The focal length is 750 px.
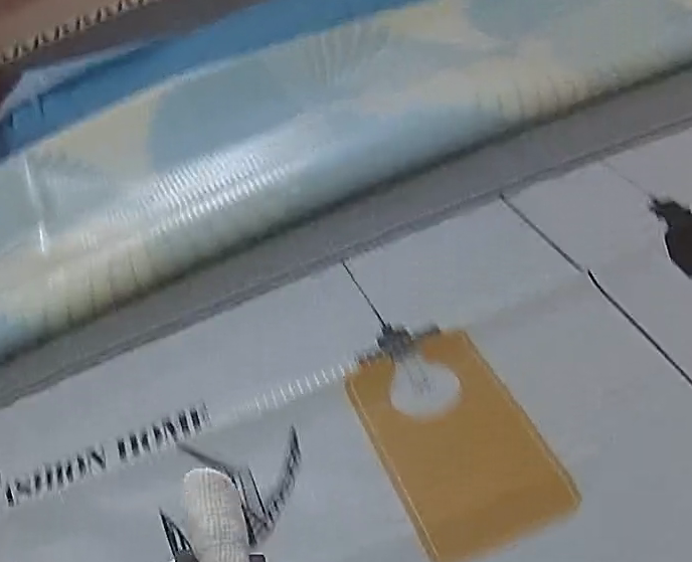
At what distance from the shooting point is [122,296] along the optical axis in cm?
42.2

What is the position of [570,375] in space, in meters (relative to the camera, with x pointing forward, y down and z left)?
(0.300, 0.036, -0.093)

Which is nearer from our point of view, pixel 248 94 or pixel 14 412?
pixel 14 412

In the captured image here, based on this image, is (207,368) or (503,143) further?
(503,143)

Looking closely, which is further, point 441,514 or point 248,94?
point 248,94

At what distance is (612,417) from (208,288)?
230 mm

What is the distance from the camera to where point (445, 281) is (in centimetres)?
36.7

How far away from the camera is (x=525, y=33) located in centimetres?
58.0

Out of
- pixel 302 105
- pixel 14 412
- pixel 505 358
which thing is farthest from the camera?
pixel 302 105

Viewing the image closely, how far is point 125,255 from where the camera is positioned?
1.405 feet

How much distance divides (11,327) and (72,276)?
0.047 metres

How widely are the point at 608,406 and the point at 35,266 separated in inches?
14.15

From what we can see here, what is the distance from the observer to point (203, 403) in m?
0.339

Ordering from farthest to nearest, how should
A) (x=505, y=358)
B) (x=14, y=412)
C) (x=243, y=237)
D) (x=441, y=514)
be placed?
(x=243, y=237) > (x=14, y=412) > (x=505, y=358) > (x=441, y=514)

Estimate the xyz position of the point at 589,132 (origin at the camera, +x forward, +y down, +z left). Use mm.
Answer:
(448, -95, -153)

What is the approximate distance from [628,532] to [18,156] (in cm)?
56.2

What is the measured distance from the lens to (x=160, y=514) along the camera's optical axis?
0.959 feet

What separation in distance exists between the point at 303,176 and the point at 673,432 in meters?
0.269

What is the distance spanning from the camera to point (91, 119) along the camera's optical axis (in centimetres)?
62.0

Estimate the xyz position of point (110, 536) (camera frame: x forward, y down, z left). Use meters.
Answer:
(0.287, 0.105, 0.096)

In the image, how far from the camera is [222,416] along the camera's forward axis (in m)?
0.329

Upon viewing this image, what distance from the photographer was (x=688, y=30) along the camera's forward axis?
0.520 meters

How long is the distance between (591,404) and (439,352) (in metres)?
0.074
